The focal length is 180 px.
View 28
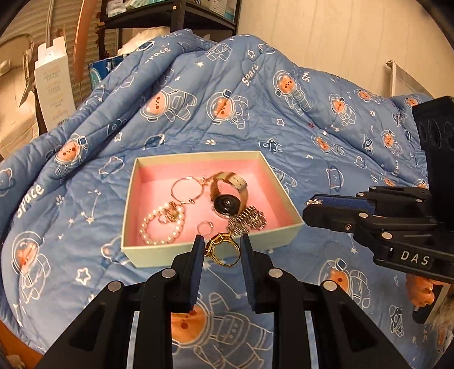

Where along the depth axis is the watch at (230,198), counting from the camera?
26.3 cm
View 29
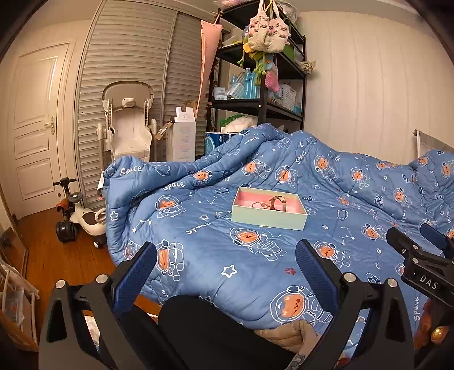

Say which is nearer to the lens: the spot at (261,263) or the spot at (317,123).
The spot at (261,263)
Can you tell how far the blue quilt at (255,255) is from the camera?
32.4 cm
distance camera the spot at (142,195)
48.2 cm
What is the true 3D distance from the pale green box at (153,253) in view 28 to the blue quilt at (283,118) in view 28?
44.6 cm
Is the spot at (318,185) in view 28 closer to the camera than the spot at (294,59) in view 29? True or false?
True
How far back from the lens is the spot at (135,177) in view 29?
46.5 cm
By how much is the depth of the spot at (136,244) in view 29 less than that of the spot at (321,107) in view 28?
6.7 cm
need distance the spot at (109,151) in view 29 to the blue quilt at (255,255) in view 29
139.8 cm
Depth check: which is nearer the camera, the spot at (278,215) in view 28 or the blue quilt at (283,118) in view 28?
The spot at (278,215) in view 28
